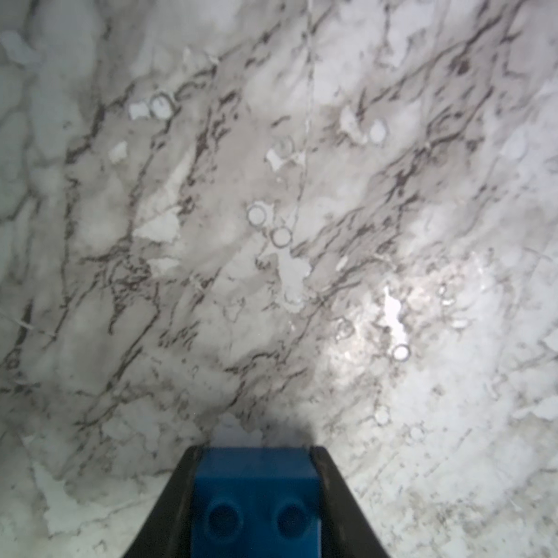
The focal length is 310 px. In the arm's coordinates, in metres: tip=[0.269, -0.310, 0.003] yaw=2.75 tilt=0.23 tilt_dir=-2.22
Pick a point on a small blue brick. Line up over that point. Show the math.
Small blue brick: pixel (257, 489)
Where the gripper would land: (251, 461)
Error right in the picture ≈ 0.001 m
Error up in the picture ≈ 0.008 m (measured parallel to the ground, though from here the point appears below the landing spot)
Picture right, in the arm's axes = (cos(yaw), sin(yaw)) = (cos(2.75), sin(2.75)) = (-0.924, 0.382)
Picture up, in the arm's axes = (-sin(yaw), cos(yaw)) = (-0.382, -0.924)
Move = error right * picture right + error up * picture up = 0.001 * (-0.924, 0.382) + 0.008 * (-0.382, -0.924) = (-0.004, -0.007) m
New position = tip + move = (0.269, -0.310) + (-0.004, -0.007) = (0.265, -0.317) m
Distance to move = sqrt((-0.004)^2 + (-0.007)^2) = 0.008 m
Lined up already (within 0.02 m)? 0.008 < 0.02, so yes
